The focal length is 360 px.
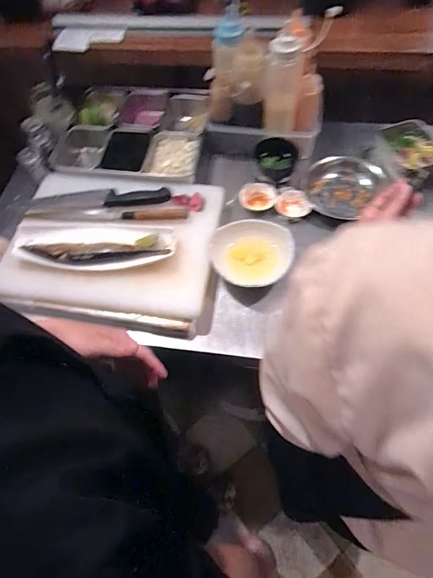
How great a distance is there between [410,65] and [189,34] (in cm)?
47.4

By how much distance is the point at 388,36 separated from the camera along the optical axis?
29.19 inches

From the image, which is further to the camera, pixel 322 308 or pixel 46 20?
pixel 46 20

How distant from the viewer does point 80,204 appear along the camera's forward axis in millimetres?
739

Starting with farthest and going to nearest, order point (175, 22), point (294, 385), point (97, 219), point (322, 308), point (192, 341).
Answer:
point (175, 22), point (97, 219), point (192, 341), point (294, 385), point (322, 308)

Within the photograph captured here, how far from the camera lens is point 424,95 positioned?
79.5cm

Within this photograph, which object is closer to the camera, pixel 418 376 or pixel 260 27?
pixel 418 376

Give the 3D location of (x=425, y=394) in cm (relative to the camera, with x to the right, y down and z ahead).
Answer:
(9.8, 4.9, 16.9)

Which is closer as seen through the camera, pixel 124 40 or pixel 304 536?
pixel 124 40

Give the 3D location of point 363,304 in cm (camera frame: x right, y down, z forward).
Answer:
(7.4, 0.8, 18.0)

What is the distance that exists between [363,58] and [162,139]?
457mm

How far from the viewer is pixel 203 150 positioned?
0.84 meters

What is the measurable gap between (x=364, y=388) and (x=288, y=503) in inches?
42.42

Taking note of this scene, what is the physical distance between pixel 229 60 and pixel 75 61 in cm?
37.8

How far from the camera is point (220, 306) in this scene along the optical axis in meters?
0.66

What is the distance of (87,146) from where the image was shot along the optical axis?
85.6cm

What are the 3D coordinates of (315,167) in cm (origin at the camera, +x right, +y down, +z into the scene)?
(21.2, -26.1, 77.3)

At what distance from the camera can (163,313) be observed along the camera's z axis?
0.64 meters

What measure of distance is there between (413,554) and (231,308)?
0.42m

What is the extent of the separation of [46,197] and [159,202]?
0.808ft

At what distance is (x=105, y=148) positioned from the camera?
859mm

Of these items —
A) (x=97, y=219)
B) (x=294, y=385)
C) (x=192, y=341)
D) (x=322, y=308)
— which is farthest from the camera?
(x=97, y=219)

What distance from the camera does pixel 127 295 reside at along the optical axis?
0.65m
